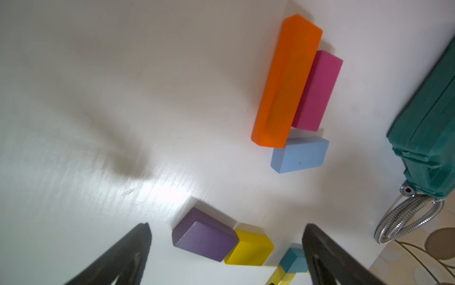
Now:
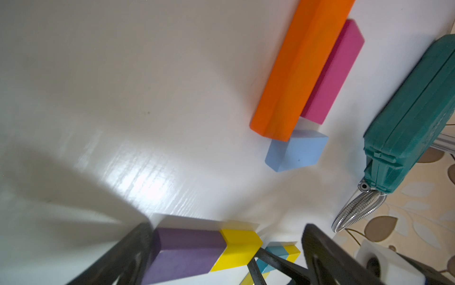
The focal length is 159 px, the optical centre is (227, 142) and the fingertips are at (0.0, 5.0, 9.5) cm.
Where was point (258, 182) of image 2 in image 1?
[267, 184]
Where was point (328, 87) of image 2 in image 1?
[314, 102]
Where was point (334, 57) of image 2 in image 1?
[313, 80]
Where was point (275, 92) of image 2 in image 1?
[265, 113]
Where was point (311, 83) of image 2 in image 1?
[295, 103]
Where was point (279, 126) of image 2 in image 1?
[273, 136]
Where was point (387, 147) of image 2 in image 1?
[412, 145]
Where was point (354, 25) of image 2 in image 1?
[326, 53]
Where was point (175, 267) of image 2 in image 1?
[201, 242]
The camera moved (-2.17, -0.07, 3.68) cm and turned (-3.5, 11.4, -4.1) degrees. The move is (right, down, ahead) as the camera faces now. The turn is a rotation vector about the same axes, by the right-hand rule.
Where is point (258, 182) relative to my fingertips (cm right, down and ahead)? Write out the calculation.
In image 1: (267, 184)
Lens distortion: small
Without the rotation = (267, 184) rotated by (3.5, -11.4, 4.1) degrees = (232, 174)
Disparity in x = 232 − 258 = -26 px
Pixels from centre = 232 − 227 = 5 px
Depth = (focal length × move right − pixels from centre × move ahead) / disparity = (159 × (-2.17) − 5 × 3.68) / (-26) = (-345.03 − 18.4) / (-26) = -363.43 / (-26) = 14.0 cm
Right of the camera ≈ 2.8 cm
Down from the camera ≈ 3.3 cm
From the fingertips = (right, down, depth) − fingertips = (2.8, 3.3, 14.0) − (0.0, 5.0, 9.5) = (2.8, -1.7, 4.5) cm
If I closed now, would that point be between the fingertips? no
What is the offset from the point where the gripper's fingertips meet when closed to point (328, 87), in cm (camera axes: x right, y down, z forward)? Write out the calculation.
In image 1: (314, 102)
Lens distortion: small
Without the rotation = (314, 102) rotated by (3.5, -11.4, 4.1) degrees = (280, 100)
Disparity in x = 280 − 328 = -48 px
Pixels from centre = 280 − 227 = 53 px
Depth = (focal length × move right − pixels from centre × move ahead) / disparity = (159 × (-2.17) − 53 × 3.68) / (-48) = (-345.03 − 195.04) / (-48) = -540.07 / (-48) = 11.3 cm
Right of the camera ≈ 7.3 cm
Down from the camera ≈ -3.6 cm
From the fingertips = (right, down, depth) − fingertips = (7.3, -3.6, 11.3) − (0.0, 5.0, 9.5) = (7.3, -8.6, 1.8) cm
If I closed now, would that point be between the fingertips? no
